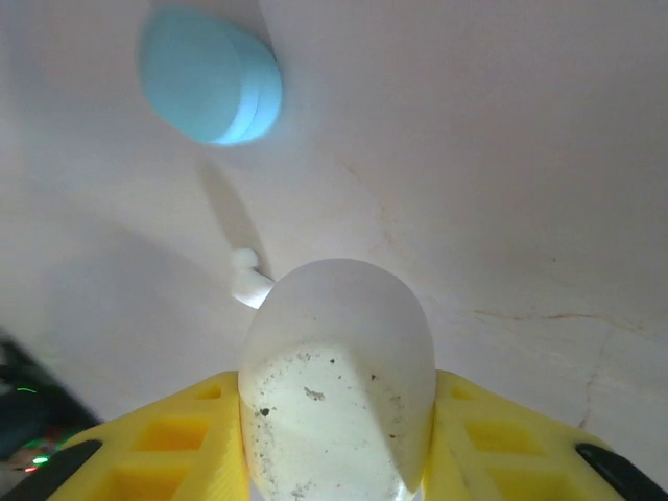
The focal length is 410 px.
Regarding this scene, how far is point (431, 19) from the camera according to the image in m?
0.116

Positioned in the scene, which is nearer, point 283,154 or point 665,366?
point 665,366

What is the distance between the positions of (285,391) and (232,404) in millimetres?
13

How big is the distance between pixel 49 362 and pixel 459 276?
1.355 ft

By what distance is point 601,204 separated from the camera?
0.341 ft

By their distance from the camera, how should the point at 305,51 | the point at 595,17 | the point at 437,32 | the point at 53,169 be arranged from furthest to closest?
the point at 53,169
the point at 305,51
the point at 437,32
the point at 595,17

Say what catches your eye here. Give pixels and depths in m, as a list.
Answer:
- white charging case (334,344): 0.069 m

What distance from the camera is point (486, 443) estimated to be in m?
0.072

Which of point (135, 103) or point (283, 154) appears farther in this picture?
point (135, 103)

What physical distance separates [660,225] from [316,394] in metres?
0.092

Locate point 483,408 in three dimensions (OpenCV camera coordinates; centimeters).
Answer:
(2.8, 2.9, 7.4)

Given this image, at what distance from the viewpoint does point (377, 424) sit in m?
0.070

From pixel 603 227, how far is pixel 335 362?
8.2cm

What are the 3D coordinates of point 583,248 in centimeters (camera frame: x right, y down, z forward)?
(6.7, 0.0, 10.9)

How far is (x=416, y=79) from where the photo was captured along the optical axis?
123 millimetres

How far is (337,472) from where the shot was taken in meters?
0.073

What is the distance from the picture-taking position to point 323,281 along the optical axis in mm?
77

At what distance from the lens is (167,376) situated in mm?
258
